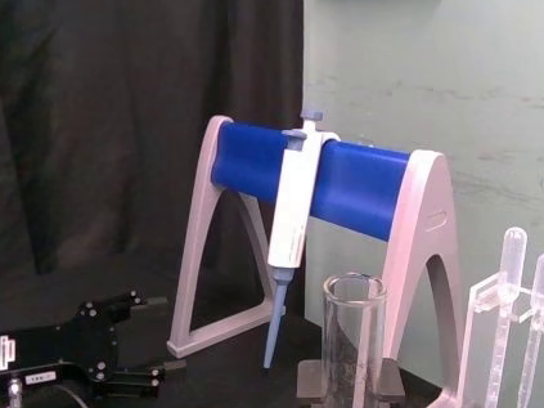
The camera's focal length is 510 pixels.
**What's the range from the camera to point [129, 290]?**
About 78.1 cm

**Which object has the greater depth, point [351, 41] or the test tube located at [351, 354]?**
Point [351, 41]

**What's the z-distance of point [306, 30] from the camera?**
About 94.3 cm

**Please report how much more distance separates the camera from point [467, 8] than from point [376, 339].**
About 57.2 cm

**What's the distance to point [317, 120] from the camera position?**
About 42.9 cm

**Find the distance between point [371, 243] and the camera.**
About 95.7 cm

**If I drew a straight line from the test tube located at [351, 354] to point [376, 339], how long would it be?**
About 0.8 cm

**Straight-line distance, point [371, 243] to point [467, 8]?**
About 44.3 cm

